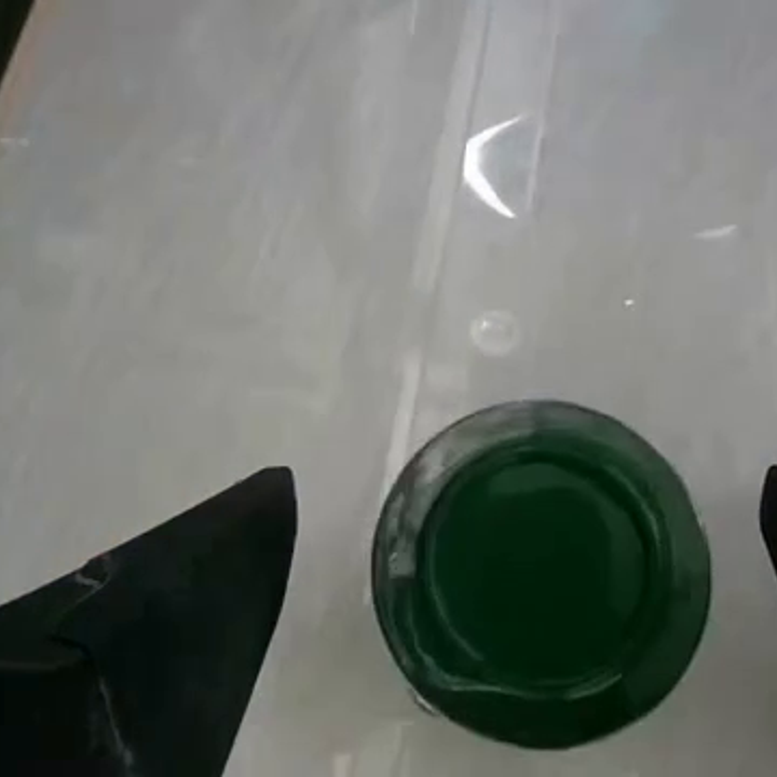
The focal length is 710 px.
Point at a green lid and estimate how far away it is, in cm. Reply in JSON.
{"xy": [538, 542], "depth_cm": 9.3}
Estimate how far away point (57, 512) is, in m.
0.200
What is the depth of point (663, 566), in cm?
9.3
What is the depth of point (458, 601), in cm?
9.2
